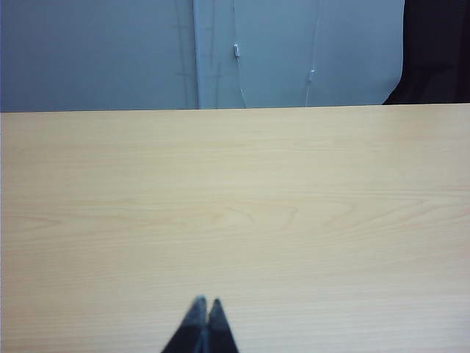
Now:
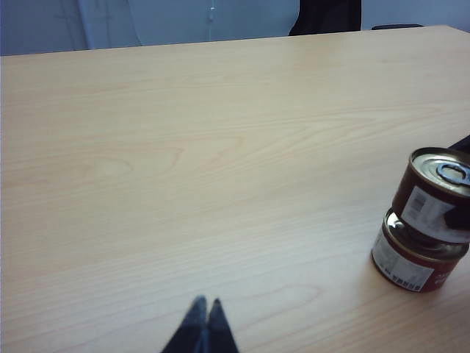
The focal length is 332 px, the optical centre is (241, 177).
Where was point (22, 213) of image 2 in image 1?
[166, 249]
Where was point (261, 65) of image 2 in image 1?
[371, 133]
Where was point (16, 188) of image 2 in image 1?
[160, 226]
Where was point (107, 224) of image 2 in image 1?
[235, 271]
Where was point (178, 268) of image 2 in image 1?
[300, 326]
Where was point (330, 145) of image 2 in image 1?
[451, 224]
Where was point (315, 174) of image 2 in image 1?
[436, 253]
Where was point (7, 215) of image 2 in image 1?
[154, 250]
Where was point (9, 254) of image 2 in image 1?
[156, 285]
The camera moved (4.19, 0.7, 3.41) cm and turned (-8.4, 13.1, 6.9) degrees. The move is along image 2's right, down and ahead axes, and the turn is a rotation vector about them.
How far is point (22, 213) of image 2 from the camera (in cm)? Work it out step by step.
Same point in image 1: (166, 249)
Lens distortion: small
Corrected for the turn = (166, 249) rotated by (8.4, -13.1, -6.9) degrees = (90, 216)
Parallax in x = 90 - 22 = 68 px
Pixels from centre = 90 - 241 = -151 px
Depth = (focal length · move right - pixels from centre · move ahead) / parallax = (332 · 4.19 - (-151) · 3.41) / 68 = (1391.08 - (-514.91)) / 68 = 1905.99 / 68 = 28.0 cm
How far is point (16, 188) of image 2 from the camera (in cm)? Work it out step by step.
Same point in image 1: (160, 226)
Lens distortion: small
Corrected for the turn = (160, 226) rotated by (8.4, -13.1, -6.9) degrees = (79, 194)
Parallax in x = 79 - 16 = 63 px
Pixels from centre = 79 - 241 = -162 px
Depth = (focal length · move right - pixels from centre · move ahead) / parallax = (332 · 4.19 - (-162) · 3.41) / 63 = (1391.08 - (-552.42)) / 63 = 1943.5 / 63 = 30.8 cm
